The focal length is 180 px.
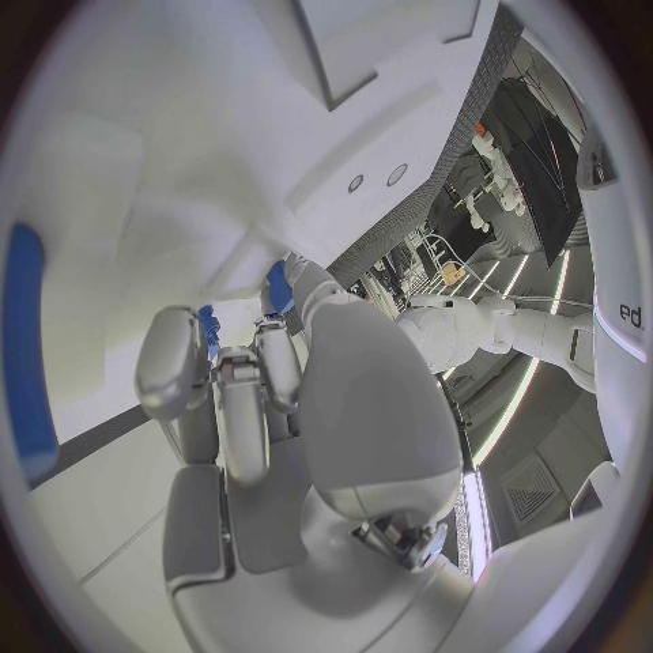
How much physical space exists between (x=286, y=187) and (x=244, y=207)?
0.075 feet

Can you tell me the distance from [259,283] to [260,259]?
0.031m

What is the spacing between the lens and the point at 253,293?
0.151m

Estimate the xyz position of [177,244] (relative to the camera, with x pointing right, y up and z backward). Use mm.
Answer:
(-62, 29, -62)

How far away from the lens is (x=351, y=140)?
0.251 ft

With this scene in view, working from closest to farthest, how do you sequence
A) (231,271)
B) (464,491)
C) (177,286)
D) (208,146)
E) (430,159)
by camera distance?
1. (208,146)
2. (177,286)
3. (231,271)
4. (430,159)
5. (464,491)

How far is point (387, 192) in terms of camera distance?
0.154 metres

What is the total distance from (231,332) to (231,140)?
186 millimetres

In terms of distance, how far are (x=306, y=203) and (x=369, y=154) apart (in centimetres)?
4.6

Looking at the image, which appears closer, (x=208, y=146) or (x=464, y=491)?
(x=208, y=146)

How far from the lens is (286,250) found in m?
0.132

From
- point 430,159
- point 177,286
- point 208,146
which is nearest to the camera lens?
point 208,146

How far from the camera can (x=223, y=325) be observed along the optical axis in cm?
17.1

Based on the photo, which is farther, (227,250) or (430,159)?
(430,159)

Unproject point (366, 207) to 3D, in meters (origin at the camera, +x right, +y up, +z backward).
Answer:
(0.044, 0.092, -0.160)

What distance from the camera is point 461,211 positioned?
243.9cm

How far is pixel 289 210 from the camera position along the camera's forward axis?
99 millimetres

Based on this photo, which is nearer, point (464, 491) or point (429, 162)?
point (429, 162)

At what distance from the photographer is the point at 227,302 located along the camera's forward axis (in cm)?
14.0

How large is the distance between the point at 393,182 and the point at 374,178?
38mm

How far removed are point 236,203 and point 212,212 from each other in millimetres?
11

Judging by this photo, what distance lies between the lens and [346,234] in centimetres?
19.1

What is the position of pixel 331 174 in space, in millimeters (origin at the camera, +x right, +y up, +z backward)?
(6, 70, -92)
